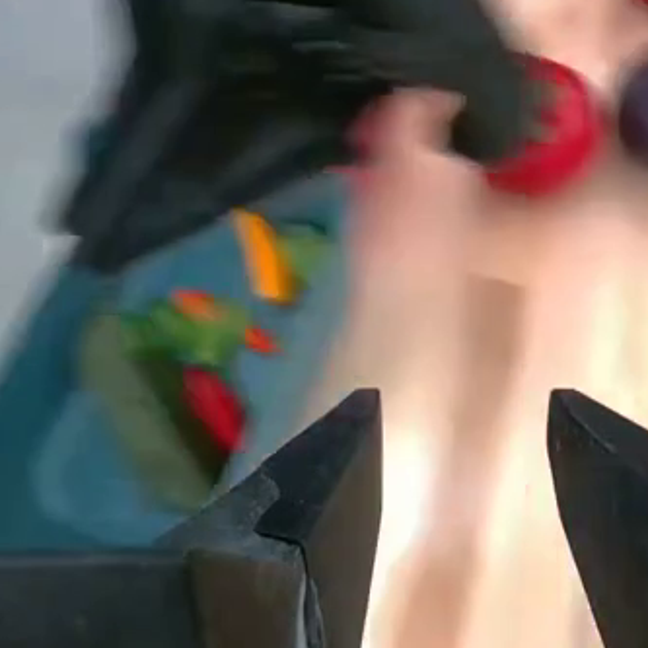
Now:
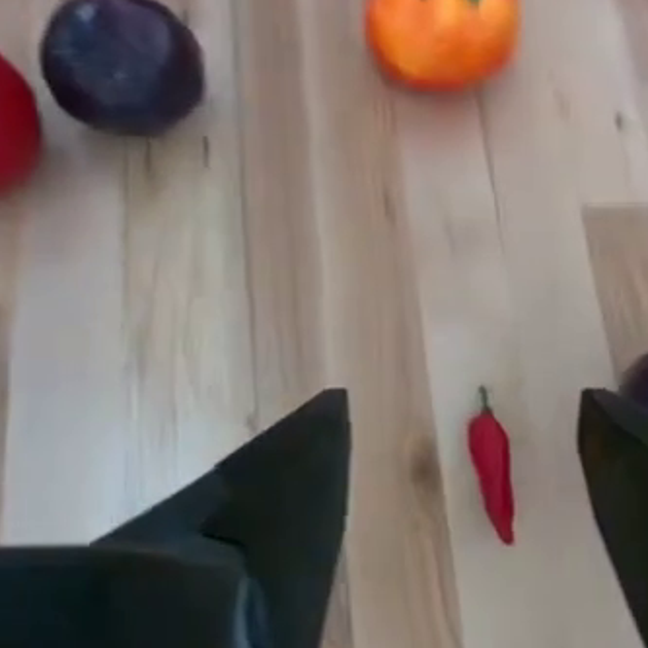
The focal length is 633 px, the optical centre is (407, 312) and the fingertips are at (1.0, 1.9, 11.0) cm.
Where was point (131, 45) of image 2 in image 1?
out of view
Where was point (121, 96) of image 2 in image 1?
out of view
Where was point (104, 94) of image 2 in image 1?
out of view
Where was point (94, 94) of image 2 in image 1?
out of view
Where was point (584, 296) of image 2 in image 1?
out of view
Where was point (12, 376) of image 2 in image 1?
[527, 351]
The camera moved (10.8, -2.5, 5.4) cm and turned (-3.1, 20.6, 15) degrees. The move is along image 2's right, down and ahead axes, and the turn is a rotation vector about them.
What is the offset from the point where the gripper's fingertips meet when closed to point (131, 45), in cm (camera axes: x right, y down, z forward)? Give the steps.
Match in image 1: out of view, so can't triangulate
Depth ≈ 25.2 cm
Right of the camera = (x − centre x) × depth ÷ focal length = (131 − 407) × 25.2 ÷ 633 = -11.0 cm
Down from the camera = (y − centre y) × depth ÷ focal length = (45 − 312) × 25.2 ÷ 633 = -10.6 cm
Offset = (right, down, depth) − fingertips = (-11.0, -10.6, 25.2) − (1.0, 1.9, 11.0) = (-12.0, -12.5, 14.2) cm
Would closing now pinch that exact spot? no
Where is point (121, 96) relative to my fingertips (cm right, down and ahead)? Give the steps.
Match in image 1: out of view, so can't triangulate
Depth ≈ 25.4 cm
Right of the camera ≈ -11.6 cm
Down from the camera ≈ -8.8 cm
Offset = (right, down, depth) − fingertips = (-11.6, -8.8, 25.4) − (1.0, 1.9, 11.0) = (-12.6, -10.7, 14.4) cm
Would closing now pinch that exact spot? no
